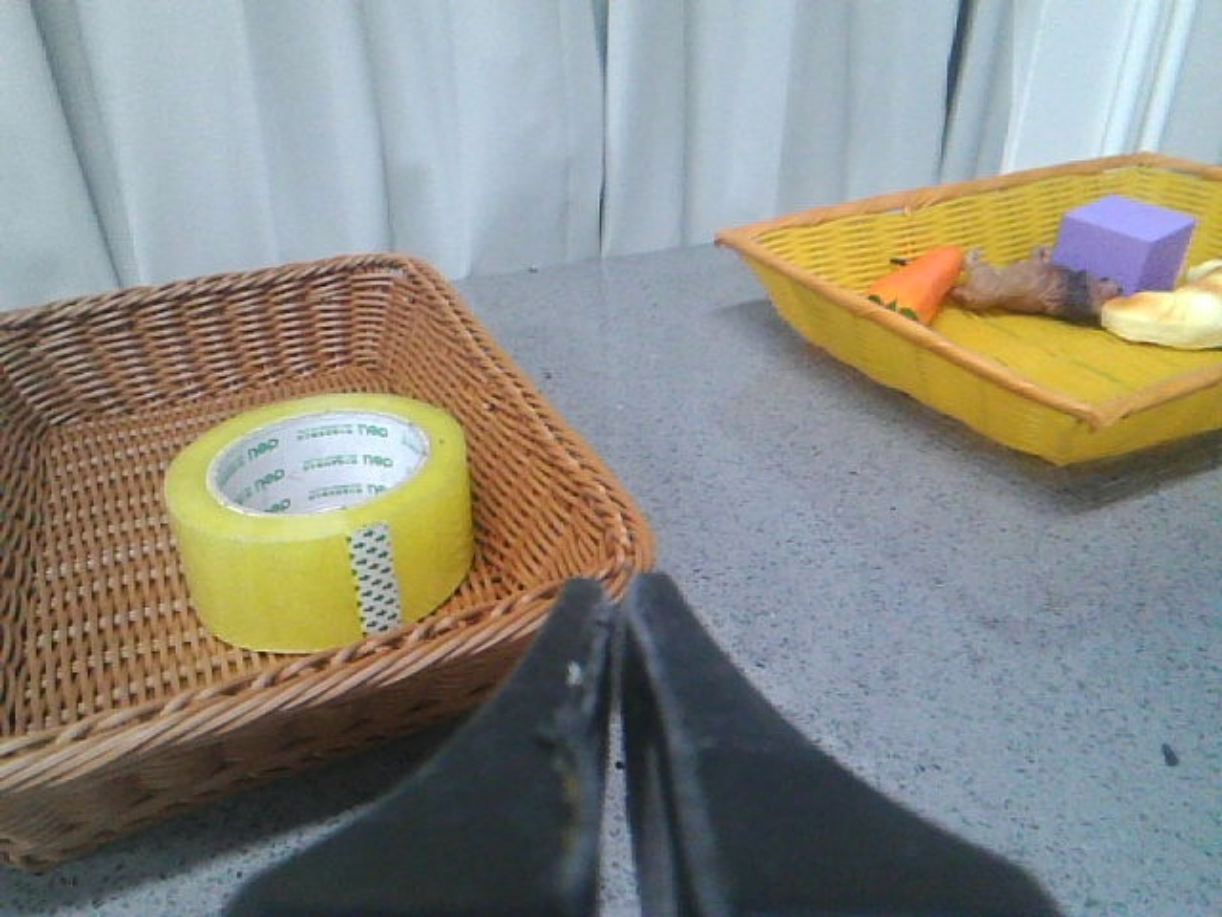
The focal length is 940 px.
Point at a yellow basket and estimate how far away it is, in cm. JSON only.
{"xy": [978, 358], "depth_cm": 43.9}
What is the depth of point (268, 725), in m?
0.256
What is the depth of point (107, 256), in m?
0.628
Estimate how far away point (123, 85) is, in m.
0.580
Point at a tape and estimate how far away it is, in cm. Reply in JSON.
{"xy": [302, 554], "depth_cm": 31.9}
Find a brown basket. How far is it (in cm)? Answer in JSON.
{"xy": [138, 717], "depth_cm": 24.5}
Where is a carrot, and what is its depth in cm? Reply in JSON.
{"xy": [913, 291], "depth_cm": 57.5}
